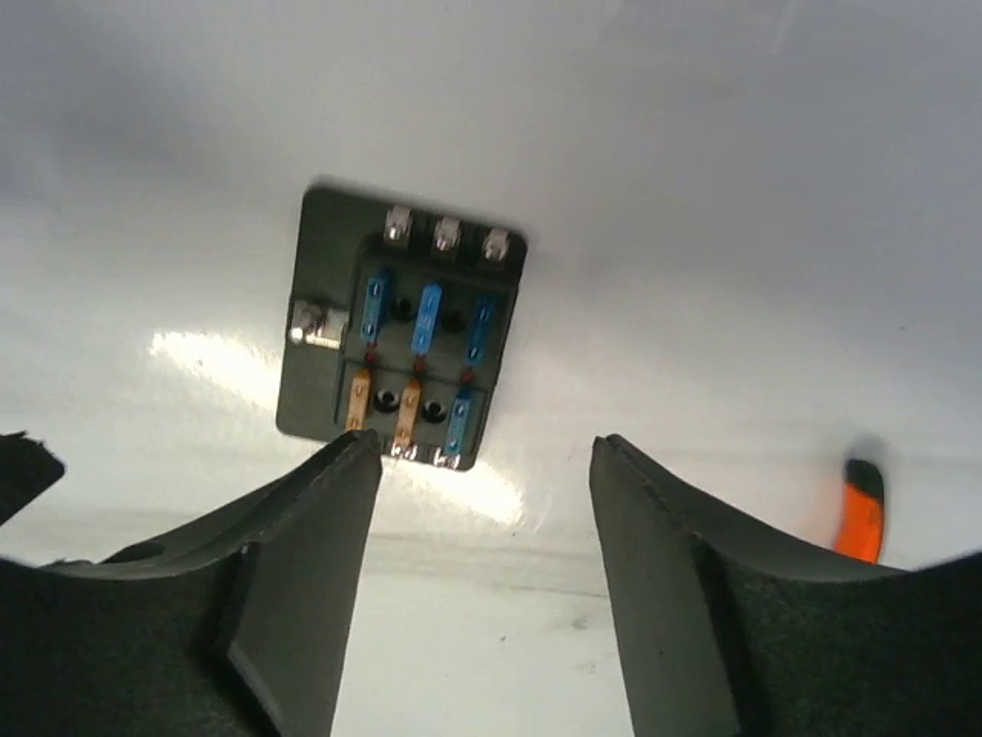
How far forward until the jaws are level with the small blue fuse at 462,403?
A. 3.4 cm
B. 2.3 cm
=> A.
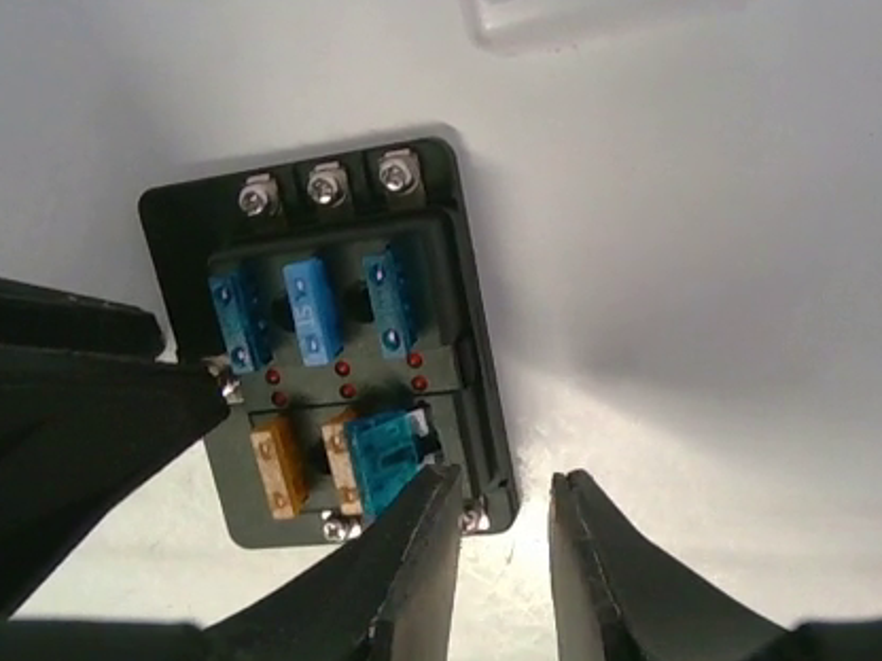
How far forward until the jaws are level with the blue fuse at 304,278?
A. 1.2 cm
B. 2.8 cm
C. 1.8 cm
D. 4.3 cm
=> B.
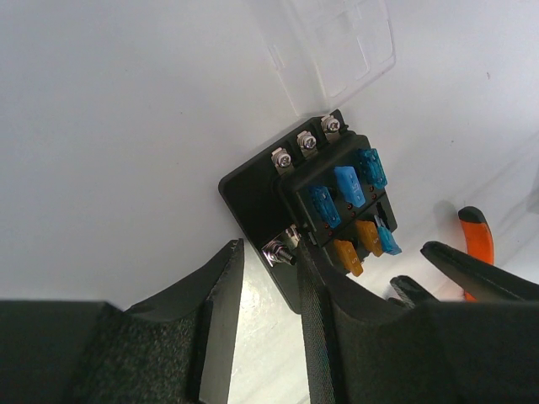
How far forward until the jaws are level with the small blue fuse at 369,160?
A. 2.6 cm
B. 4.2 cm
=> A.
